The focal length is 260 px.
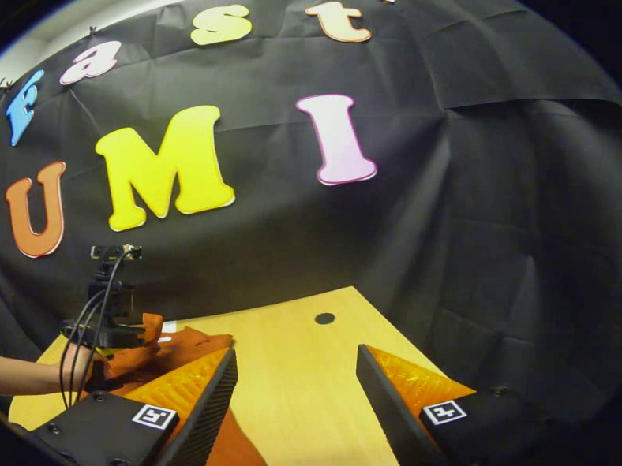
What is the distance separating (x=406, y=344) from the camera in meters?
0.490

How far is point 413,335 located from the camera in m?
0.885

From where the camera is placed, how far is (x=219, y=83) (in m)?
0.555

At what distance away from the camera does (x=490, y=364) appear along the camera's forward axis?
60.7cm

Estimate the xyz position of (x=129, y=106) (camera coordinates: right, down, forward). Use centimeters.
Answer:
(-50.1, -42.3, 49.4)

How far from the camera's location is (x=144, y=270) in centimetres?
58.3

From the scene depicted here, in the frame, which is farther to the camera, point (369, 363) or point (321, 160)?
point (321, 160)

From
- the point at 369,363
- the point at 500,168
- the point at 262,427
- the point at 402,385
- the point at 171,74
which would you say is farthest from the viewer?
the point at 500,168

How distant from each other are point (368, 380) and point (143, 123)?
758 millimetres

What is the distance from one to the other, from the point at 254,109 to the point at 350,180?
13.52 inches

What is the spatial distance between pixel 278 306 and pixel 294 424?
458mm

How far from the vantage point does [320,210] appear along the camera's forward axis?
2.246 ft

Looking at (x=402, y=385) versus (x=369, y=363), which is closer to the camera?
(x=402, y=385)

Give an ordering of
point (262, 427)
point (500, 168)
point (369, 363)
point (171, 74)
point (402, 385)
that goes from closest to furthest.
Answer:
1. point (402, 385)
2. point (369, 363)
3. point (262, 427)
4. point (171, 74)
5. point (500, 168)

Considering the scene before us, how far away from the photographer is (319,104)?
2.064 feet

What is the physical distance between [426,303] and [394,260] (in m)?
0.256

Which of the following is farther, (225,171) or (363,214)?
(363,214)

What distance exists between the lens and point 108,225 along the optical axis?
1.738 feet

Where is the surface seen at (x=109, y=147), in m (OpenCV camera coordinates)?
(-0.544, -0.281, 0.493)

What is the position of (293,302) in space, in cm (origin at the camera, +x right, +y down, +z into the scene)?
(-5.4, 24.7, 76.6)

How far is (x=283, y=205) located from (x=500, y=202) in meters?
0.660

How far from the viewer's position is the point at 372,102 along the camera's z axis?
2.188ft

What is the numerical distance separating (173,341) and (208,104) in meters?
0.735
